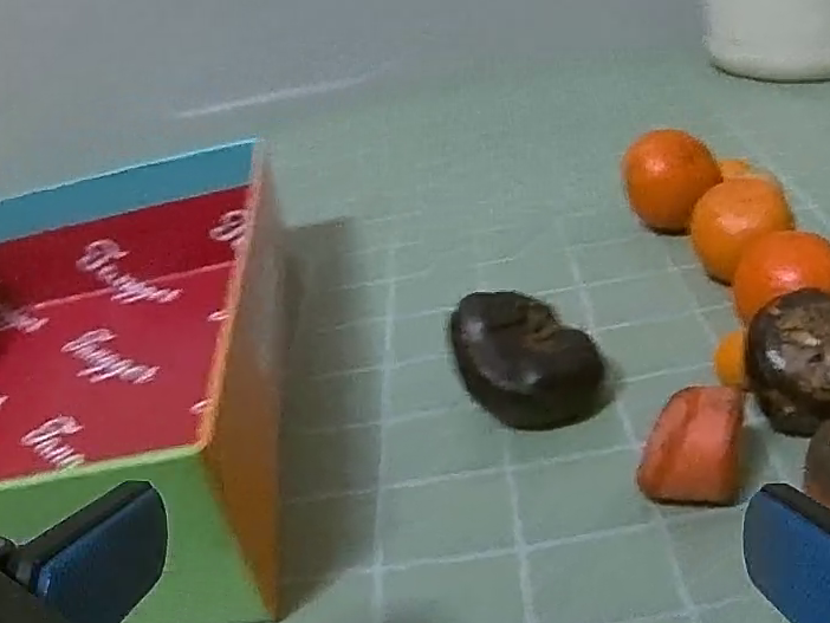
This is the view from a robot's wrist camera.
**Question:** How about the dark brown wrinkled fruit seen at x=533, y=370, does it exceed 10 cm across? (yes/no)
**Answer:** no

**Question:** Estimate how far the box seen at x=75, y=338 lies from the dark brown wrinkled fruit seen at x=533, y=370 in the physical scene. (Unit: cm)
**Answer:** 22.7 cm

